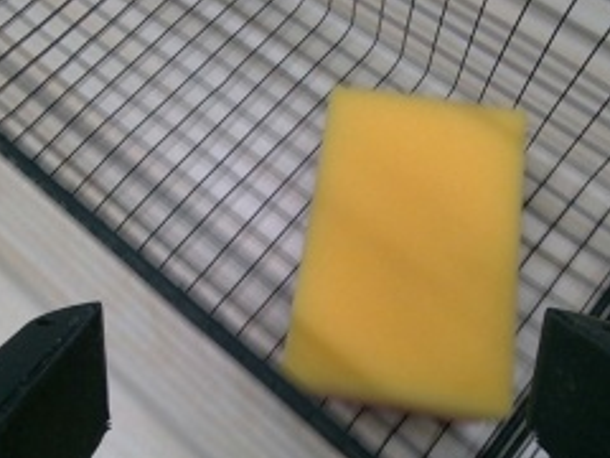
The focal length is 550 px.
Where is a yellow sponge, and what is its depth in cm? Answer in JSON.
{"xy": [400, 337], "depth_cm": 16.9}
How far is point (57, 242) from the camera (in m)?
0.222
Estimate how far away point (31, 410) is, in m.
0.068
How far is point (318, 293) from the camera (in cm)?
17.5
